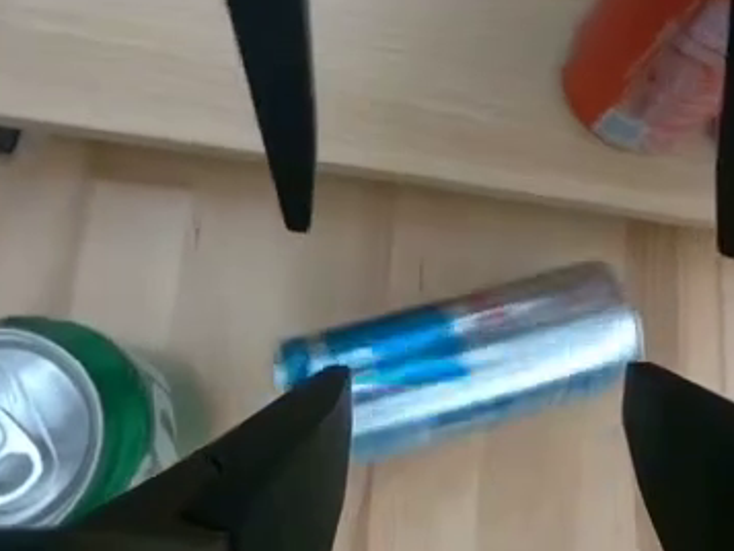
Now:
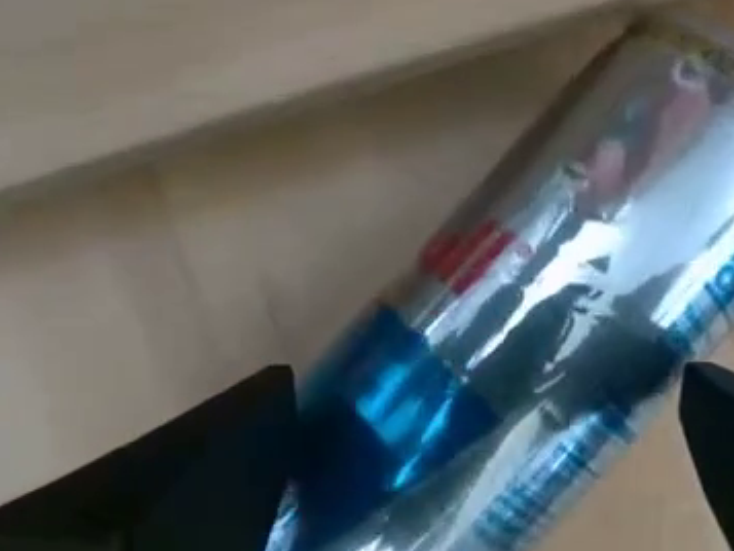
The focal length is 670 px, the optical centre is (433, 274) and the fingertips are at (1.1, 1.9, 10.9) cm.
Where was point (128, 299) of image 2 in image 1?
[356, 242]
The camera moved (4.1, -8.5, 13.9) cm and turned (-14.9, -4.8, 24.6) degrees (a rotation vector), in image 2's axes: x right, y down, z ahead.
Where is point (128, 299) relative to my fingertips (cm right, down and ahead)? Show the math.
Same point in image 1: (356, 242)
Lens distortion: small
Without the rotation = (356, 242) rotated by (14.9, 4.8, -24.6) degrees = (365, 92)
Parallax in x = 365 − 128 = 237 px
Pixels from centre = 365 − 433 = -68 px
Depth = (focal length × move right − pixels from centre × move ahead) / parallax = (670 × 4.1 − (-68) × 13.9) / 237 = (2747 − (-945.2)) / 237 = 3692.2 / 237 = 15.6 cm
Right of the camera = (x − centre x) × depth / focal length = (128 − 433) × 15.6 / 670 = -7.1 cm
Down from the camera = (y − centre y) × depth / focal length = (299 − 274) × 15.6 / 670 = 0.6 cm
Offset = (right, down, depth) − fingertips = (-7.1, 0.6, 15.6) − (1.1, 1.9, 10.9) = (-8.2, -1.3, 4.7) cm
Is that point where the fingertips would close? no
